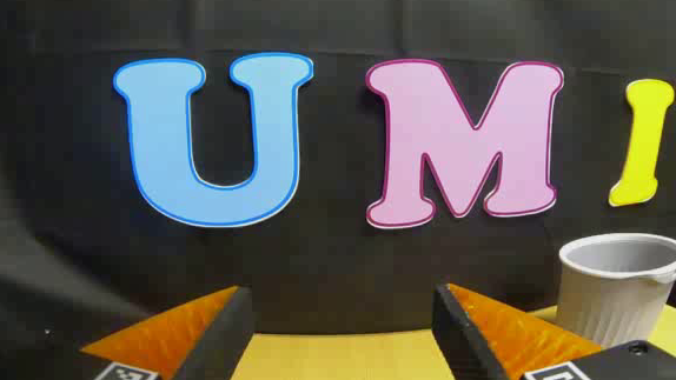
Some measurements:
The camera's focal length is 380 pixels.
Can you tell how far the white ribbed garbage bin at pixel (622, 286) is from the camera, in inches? 17in
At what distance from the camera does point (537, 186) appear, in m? 0.62m
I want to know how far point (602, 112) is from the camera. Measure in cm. 60cm
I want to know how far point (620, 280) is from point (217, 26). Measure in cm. 78cm
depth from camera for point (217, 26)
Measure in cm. 52cm
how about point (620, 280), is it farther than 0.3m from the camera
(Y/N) Y
